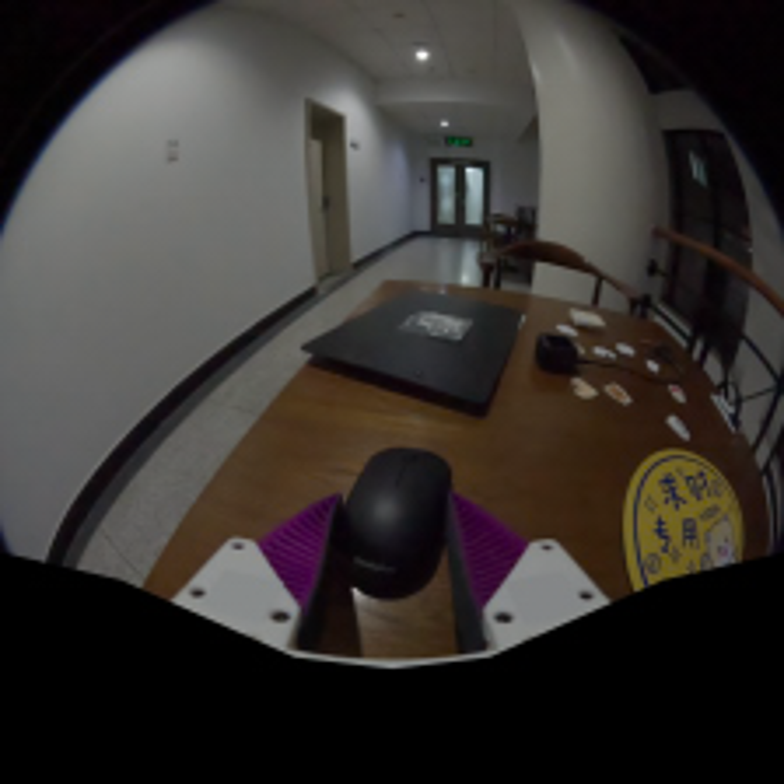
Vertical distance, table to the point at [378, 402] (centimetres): 0
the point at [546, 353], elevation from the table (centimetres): 2
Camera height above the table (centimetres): 18
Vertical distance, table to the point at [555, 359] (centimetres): 2
